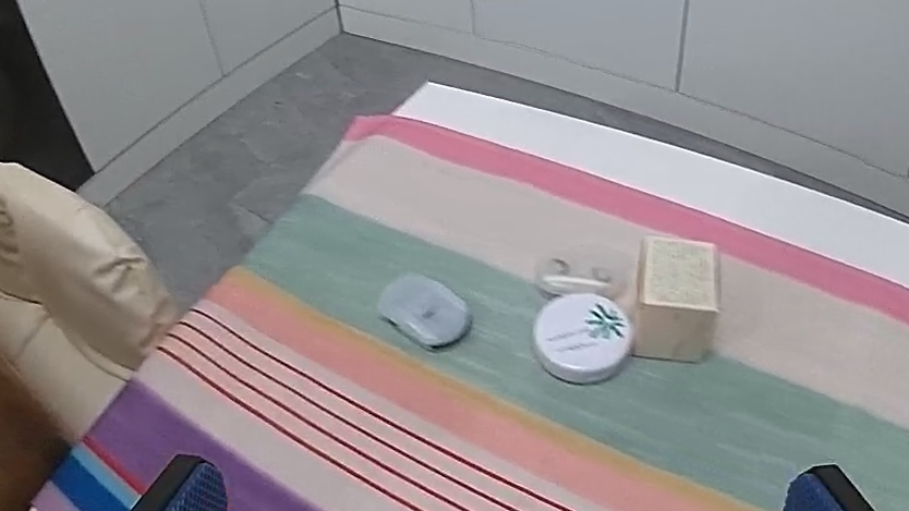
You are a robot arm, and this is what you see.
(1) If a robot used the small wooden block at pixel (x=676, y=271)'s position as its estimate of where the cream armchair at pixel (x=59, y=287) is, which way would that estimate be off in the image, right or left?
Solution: right
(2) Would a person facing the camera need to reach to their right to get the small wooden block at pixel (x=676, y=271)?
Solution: no
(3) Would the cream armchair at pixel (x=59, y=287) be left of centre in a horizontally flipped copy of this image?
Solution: no
